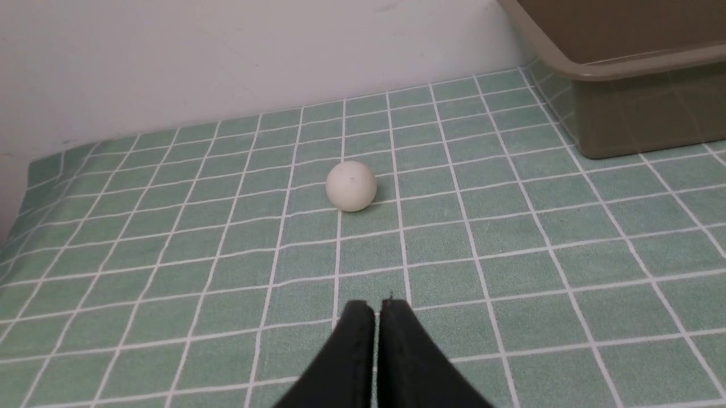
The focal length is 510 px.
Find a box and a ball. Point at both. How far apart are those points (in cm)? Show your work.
Box: at (630, 68), depth ~ 34.0 cm
Ball: at (351, 186), depth ~ 38.7 cm
Difference in the image plane ~ 20.1 cm
Depth difference = 38.7 - 34.0 = 4.7 cm
Straight-line distance = sqrt(difference in the image plane**2 + depth difference**2) = sqrt(20.1**2 + 4.7**2) = 20.6 cm
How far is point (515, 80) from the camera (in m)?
0.548
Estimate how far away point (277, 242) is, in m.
0.396
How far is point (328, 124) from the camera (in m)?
0.542
